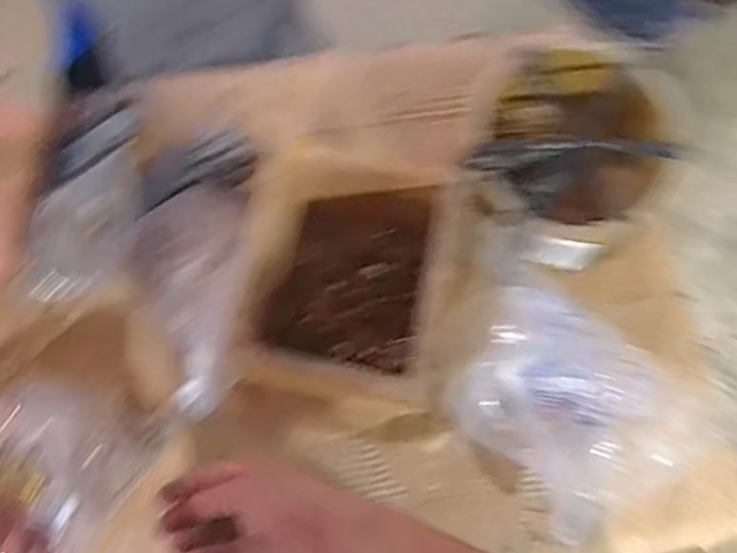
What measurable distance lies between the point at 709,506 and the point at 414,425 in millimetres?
311

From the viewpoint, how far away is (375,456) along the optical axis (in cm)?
71.3

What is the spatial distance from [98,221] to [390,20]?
1.17 m

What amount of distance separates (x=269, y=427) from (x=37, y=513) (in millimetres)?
232

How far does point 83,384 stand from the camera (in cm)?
72.4

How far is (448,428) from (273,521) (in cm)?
25.7

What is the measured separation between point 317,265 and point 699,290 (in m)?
1.27

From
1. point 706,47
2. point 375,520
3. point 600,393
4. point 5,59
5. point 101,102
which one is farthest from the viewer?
point 706,47

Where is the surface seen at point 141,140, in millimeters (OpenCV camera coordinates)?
(-249, -149, 750)

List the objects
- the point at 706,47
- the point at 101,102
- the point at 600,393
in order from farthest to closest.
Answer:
the point at 706,47, the point at 101,102, the point at 600,393

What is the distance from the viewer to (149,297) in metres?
0.70

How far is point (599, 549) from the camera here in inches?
26.93

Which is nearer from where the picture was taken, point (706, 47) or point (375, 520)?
point (375, 520)

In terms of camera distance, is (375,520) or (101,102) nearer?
(375,520)

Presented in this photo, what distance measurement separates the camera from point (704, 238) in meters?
1.70

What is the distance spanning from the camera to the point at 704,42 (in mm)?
1693

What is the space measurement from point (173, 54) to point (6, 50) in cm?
99.0

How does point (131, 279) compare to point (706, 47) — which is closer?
point (131, 279)

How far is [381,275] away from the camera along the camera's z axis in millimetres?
742

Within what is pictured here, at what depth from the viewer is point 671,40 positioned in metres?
1.54

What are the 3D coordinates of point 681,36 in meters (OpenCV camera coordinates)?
(0.704, -0.539, 1.539)

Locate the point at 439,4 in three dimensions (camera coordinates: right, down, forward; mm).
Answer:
(174, -672, 1689)

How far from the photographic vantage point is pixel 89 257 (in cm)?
75.1
